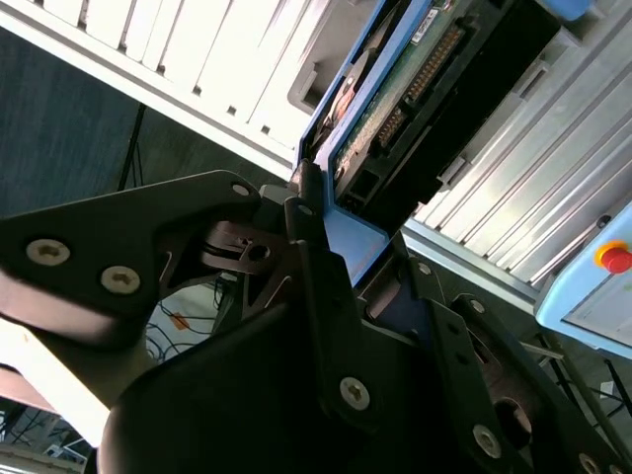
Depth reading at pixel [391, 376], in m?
0.08 metres
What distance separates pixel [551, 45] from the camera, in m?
0.36 metres
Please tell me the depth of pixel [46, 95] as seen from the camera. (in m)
1.22 metres
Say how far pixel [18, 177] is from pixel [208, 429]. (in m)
1.71 metres
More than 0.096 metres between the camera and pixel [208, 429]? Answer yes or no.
No
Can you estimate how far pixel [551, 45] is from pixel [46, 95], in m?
1.39 metres
